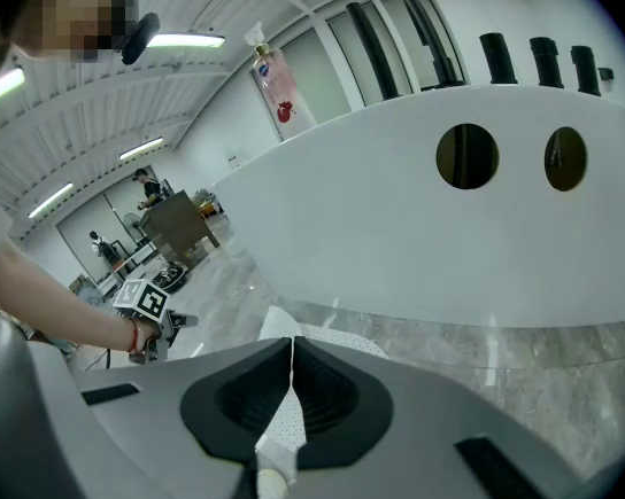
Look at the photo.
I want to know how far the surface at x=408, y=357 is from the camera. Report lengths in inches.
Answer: approx. 16.2 inches
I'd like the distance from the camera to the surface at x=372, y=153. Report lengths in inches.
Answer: approx. 11.0 inches
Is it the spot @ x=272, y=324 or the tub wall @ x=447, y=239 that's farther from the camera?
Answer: the spot @ x=272, y=324
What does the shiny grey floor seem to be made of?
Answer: Polished stone or marble-look tile
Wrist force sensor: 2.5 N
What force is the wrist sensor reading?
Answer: 2.5 N
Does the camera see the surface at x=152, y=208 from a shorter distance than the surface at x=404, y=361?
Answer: nope
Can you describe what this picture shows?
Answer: A gripper holds a white dotted cloth in front of a large curved white tub with a pink bottle on its rim, while a person's arm with another device is at the left and people work in the background of a big room.
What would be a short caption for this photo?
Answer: Gripper holding cloth beside white tub
